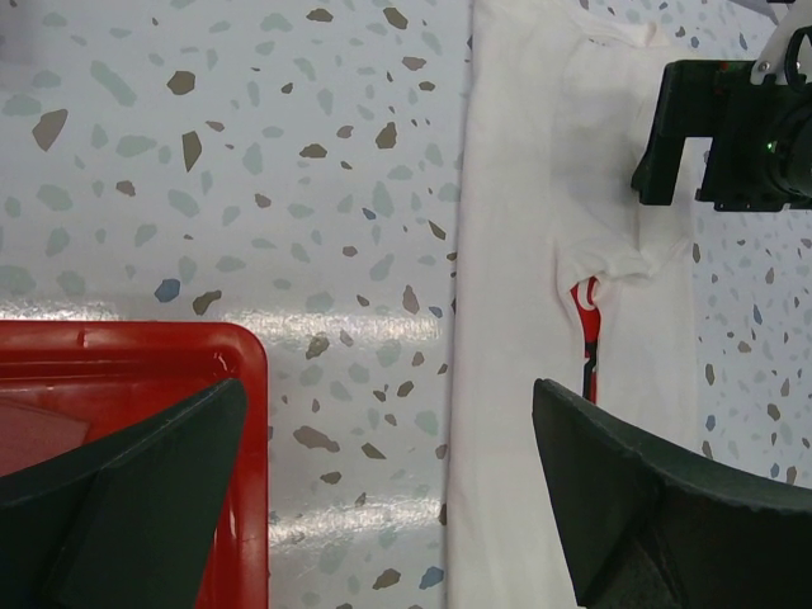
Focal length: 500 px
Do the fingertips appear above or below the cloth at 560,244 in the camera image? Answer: below
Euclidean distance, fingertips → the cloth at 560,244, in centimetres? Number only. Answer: 30.7
